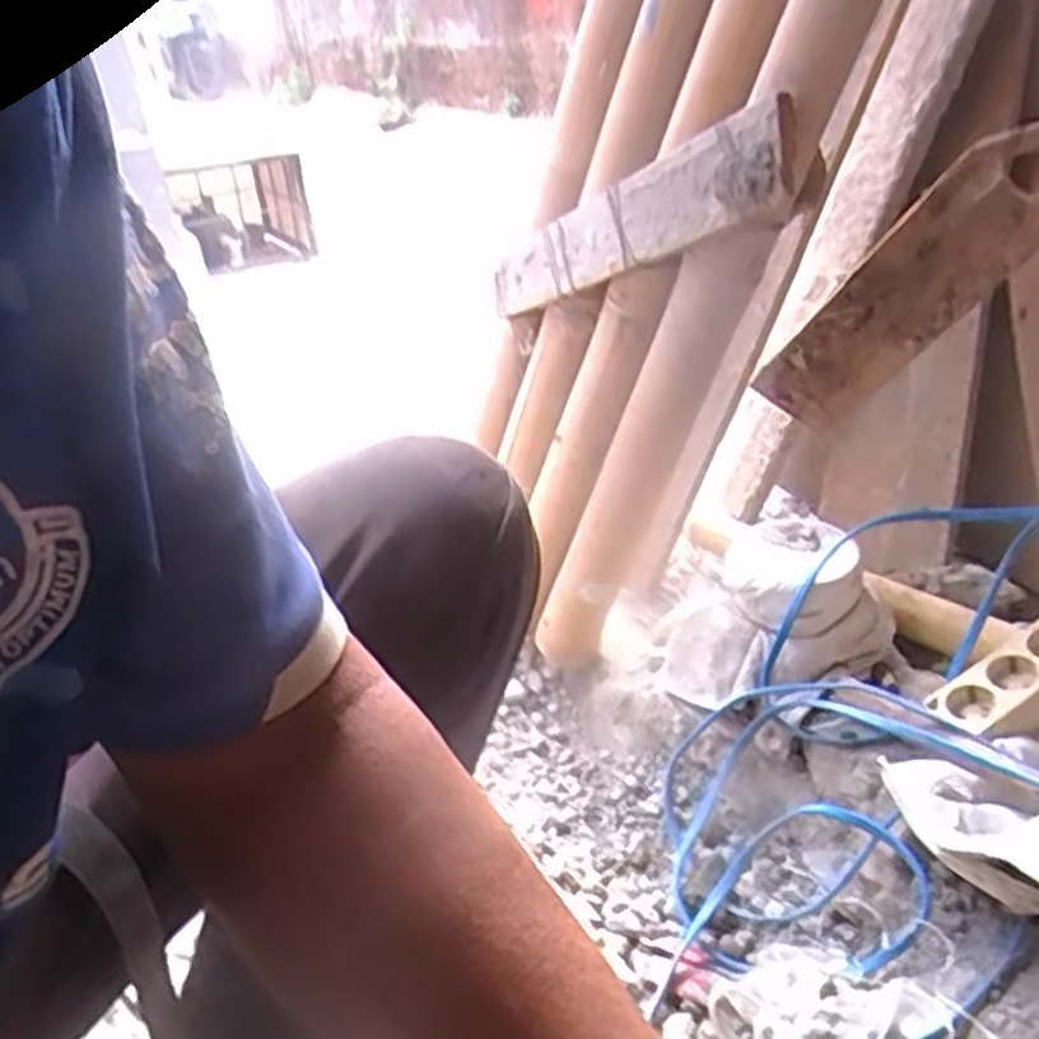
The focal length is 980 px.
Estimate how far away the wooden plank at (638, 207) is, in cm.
91.4
